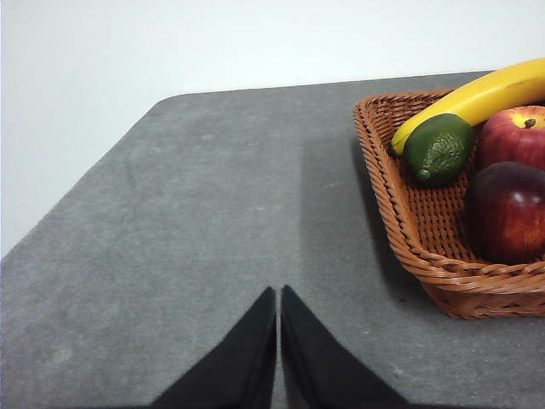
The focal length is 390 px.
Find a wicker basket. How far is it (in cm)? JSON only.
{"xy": [418, 244], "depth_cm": 22.1}
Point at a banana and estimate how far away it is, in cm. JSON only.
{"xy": [476, 97], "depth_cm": 38.1}
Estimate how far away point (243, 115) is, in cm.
60.6
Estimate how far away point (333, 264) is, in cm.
30.1
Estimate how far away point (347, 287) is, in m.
0.280
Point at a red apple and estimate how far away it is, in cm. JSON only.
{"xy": [514, 135], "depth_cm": 29.9}
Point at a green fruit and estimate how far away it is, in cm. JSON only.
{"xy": [438, 146], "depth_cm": 33.1}
